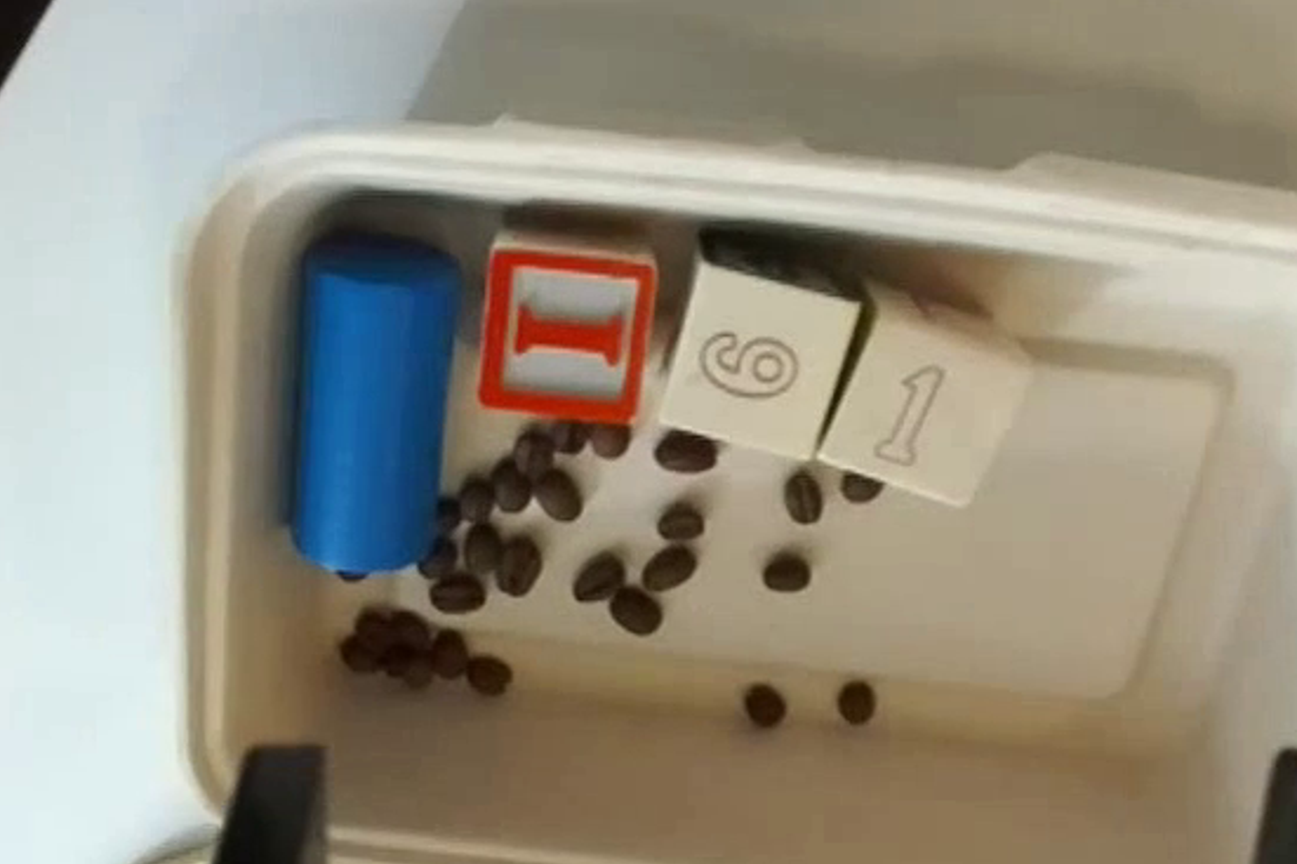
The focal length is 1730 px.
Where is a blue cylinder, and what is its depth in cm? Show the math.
Location: (370, 403)
Edge pixels: (347, 578), (386, 236)
Size in pixels = sqrt((386 - 347)^2 + (578 - 236)^2) = 344 px
Real size ≈ 6.6 cm
Depth = focal length * real size / size in pixels = 1730 * 6.6 / 344 = 33.2 cm
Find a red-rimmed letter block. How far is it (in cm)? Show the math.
Location: (566, 328)
Edge pixels: (555, 417), (575, 249)
Size in pixels = sqrt((575 - 555)^2 + (417 - 249)^2) = 169 px
Real size ≈ 3.0 cm
Depth = focal length * real size / size in pixels = 1730 * 3.0 / 169 = 30.7 cm
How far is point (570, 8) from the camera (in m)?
0.32
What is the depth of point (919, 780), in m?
0.38
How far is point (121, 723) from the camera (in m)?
0.41
